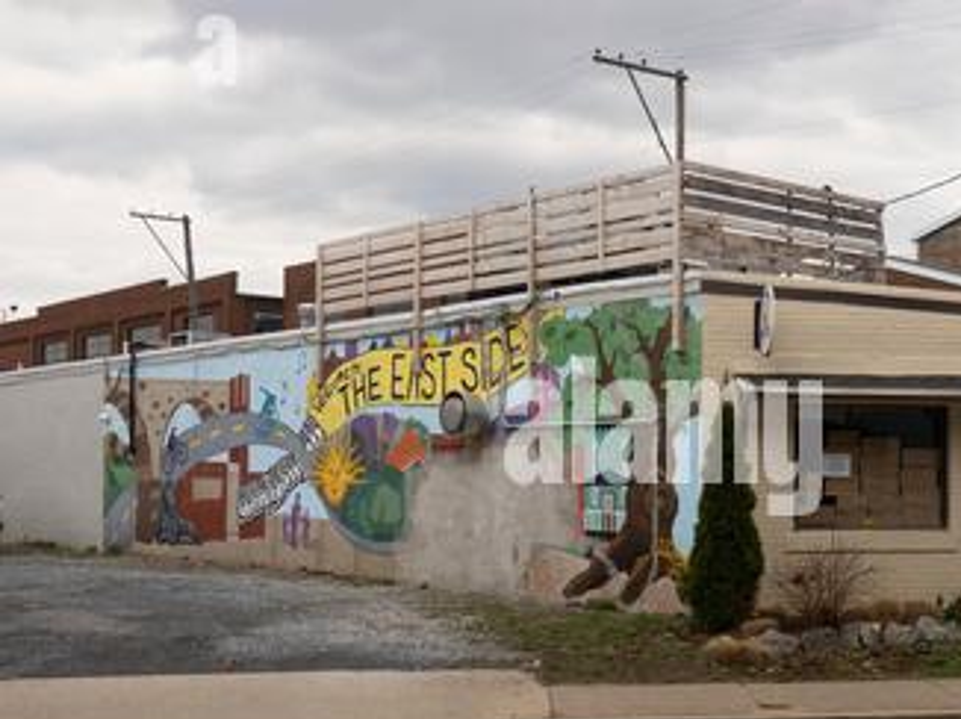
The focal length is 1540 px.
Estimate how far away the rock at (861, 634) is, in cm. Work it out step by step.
Endpoints: (841, 635), (882, 635)
Actual size ~ 36.1 cm
Size in pixels = 882 - 841 = 41 px
Distance = focal length * actual size / size in pixels = 1540 * 36.1 / 41 = 1356.0 cm
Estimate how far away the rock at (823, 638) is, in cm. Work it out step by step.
Endpoints: (800, 641), (841, 639)
Actual size ~ 35.2 cm
Size in pixels = sqrt((841 - 800)**2 + (641 - 639)**2) = 41 px
Distance = focal length * actual size / size in pixels = 1540 * 35.2 / 41 = 1322.1 cm
